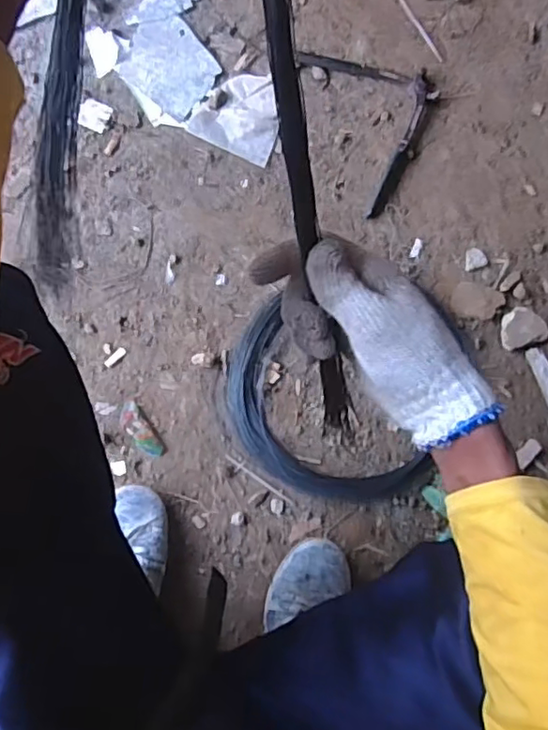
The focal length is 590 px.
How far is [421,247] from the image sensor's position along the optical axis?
83.9 centimetres

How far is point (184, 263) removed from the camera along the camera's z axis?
80.3 cm

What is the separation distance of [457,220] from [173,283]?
1.354 ft

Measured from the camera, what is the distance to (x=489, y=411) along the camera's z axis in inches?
13.91

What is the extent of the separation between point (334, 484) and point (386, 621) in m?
0.334

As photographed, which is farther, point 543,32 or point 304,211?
point 543,32

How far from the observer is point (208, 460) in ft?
2.543

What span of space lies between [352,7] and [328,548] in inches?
29.68

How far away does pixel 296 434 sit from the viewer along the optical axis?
0.788 meters

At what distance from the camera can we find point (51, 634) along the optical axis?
0.382 m

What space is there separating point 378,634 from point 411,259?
0.538 m

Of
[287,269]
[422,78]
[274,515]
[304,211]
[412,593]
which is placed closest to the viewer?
[304,211]

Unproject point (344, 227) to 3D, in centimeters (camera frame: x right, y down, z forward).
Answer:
(9.8, -19.1, 82.6)

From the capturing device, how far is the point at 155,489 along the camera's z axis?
0.759 meters

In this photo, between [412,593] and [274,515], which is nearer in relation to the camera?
[412,593]

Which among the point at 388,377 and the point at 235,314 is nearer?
the point at 388,377

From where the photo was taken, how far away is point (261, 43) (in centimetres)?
85.0

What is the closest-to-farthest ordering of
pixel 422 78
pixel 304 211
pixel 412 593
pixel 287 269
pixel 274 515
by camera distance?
pixel 304 211 → pixel 287 269 → pixel 412 593 → pixel 274 515 → pixel 422 78

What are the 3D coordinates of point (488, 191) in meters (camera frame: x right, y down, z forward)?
(0.310, -0.250, 0.865)

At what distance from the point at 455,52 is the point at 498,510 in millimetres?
767

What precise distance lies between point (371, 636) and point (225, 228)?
56.2 centimetres

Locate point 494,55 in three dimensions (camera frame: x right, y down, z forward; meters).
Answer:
(0.321, -0.452, 0.877)

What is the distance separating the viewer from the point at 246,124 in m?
0.832
